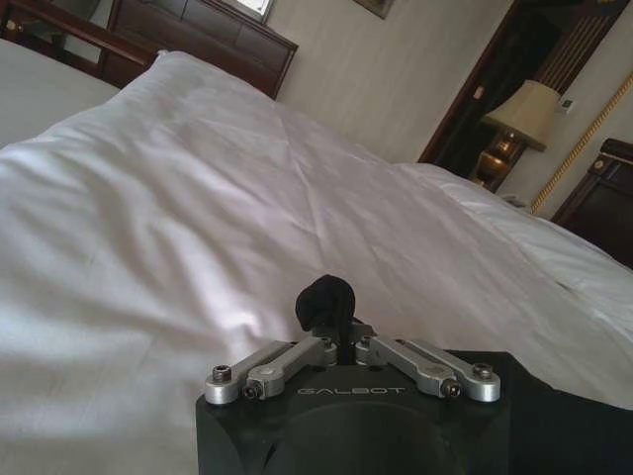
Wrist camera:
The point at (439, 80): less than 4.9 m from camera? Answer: Yes
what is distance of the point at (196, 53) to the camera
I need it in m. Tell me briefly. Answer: Estimated at 2.62 m.
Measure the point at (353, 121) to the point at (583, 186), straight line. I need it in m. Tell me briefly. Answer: 1.99 m
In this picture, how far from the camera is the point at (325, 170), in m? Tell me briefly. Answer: Roughly 0.75 m from the viewpoint.
